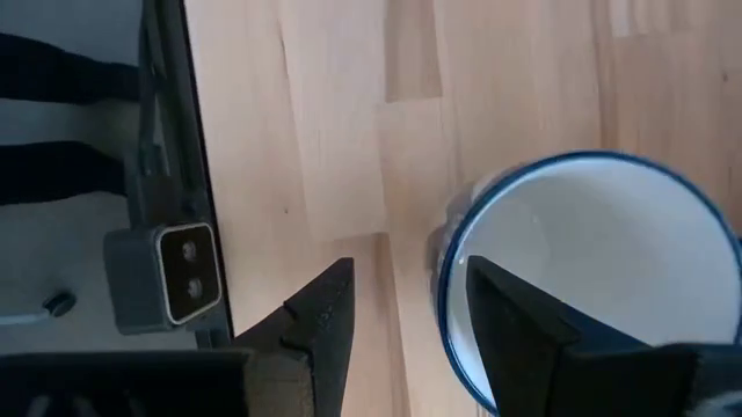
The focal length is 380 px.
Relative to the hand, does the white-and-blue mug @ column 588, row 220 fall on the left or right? right
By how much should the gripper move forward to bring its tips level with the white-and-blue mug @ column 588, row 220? 3.8 cm
